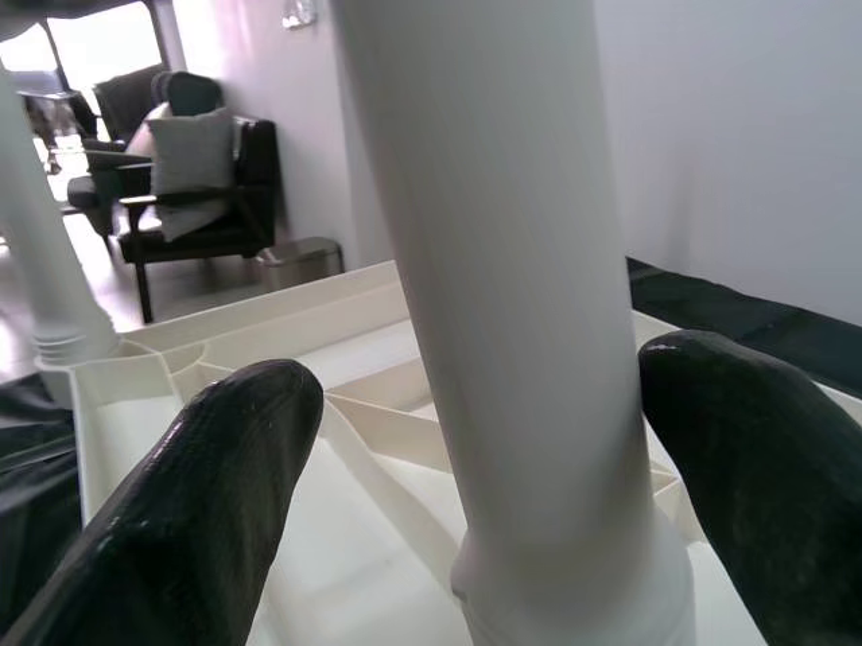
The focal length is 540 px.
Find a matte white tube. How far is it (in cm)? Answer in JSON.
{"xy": [480, 101], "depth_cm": 6.3}
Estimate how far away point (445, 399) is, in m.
0.08
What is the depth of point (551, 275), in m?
0.07
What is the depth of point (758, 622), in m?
0.07
